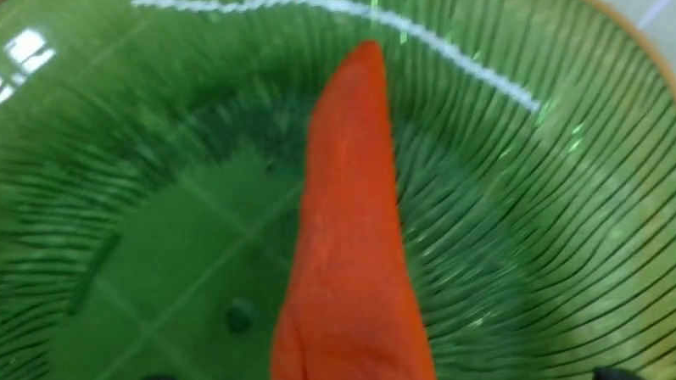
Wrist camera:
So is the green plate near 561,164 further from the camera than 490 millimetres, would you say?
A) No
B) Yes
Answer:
A
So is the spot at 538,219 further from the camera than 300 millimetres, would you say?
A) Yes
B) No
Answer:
B
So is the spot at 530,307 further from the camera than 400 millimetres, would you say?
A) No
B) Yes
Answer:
A
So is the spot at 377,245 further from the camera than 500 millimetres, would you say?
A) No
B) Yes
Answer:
A
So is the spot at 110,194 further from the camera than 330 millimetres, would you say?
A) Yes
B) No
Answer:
B
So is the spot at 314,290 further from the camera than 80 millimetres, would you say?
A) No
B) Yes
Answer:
B
